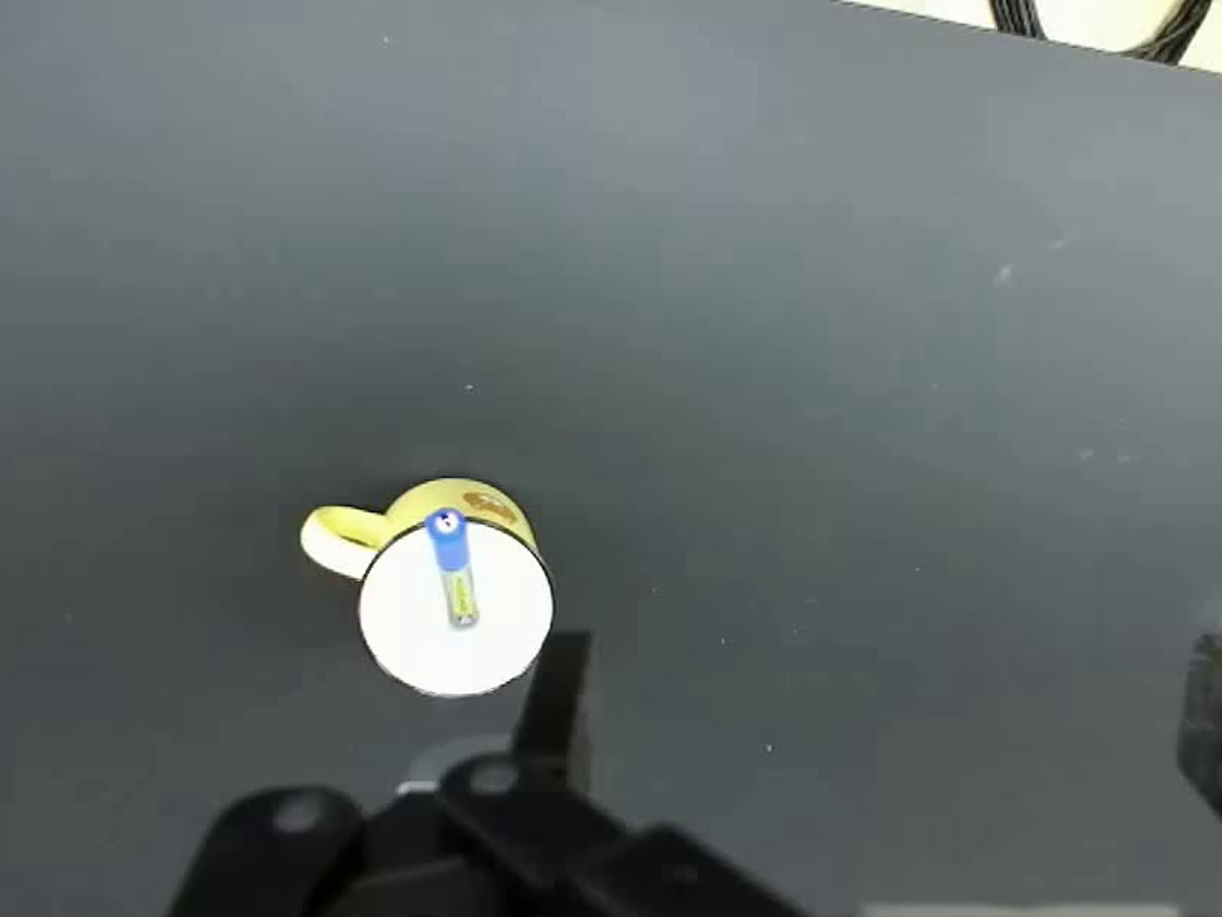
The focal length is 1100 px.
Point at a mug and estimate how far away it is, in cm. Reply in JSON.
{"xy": [456, 634], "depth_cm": 53.8}
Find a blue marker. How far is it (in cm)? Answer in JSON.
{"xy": [450, 522], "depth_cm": 49.6}
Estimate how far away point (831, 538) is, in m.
0.662
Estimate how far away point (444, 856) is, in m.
0.111
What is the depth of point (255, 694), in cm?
61.6
